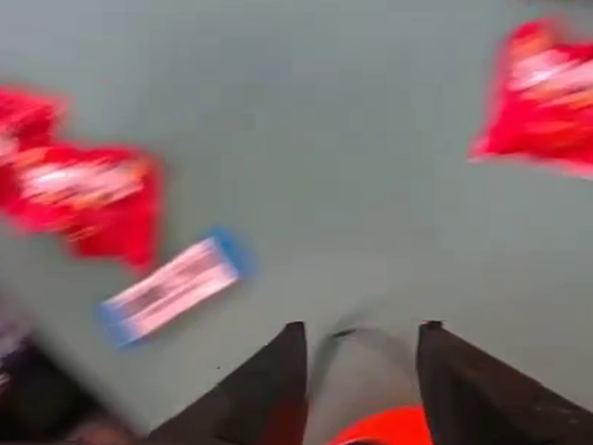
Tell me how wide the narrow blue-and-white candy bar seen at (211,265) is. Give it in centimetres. 3.1 centimetres
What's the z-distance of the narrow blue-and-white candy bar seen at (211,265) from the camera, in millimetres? 289 millimetres
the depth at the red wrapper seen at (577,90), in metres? 0.250 metres
